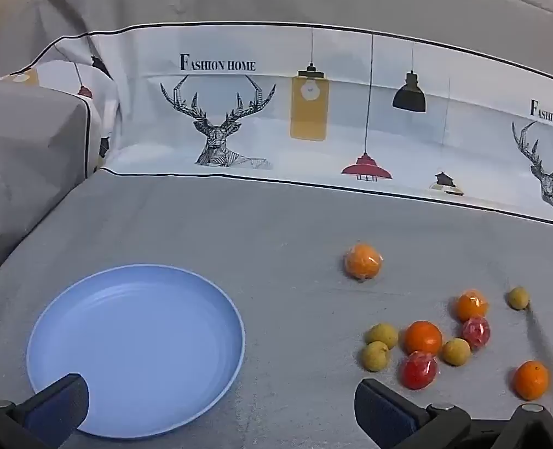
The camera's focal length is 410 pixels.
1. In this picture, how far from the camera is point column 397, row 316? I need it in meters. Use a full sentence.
The estimated depth of point column 397, row 316 from the camera is 0.410 meters.
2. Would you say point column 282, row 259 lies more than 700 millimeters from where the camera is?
no
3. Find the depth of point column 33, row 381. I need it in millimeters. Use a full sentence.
From the viewpoint of this photo, point column 33, row 381 is 277 millimeters away.
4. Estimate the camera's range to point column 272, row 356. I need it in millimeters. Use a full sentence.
From where the picture was taken, point column 272, row 356 is about 358 millimeters away.
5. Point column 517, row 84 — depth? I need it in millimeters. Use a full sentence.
In camera coordinates, point column 517, row 84 has a depth of 604 millimeters.
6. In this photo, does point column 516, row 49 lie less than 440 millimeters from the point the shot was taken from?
no
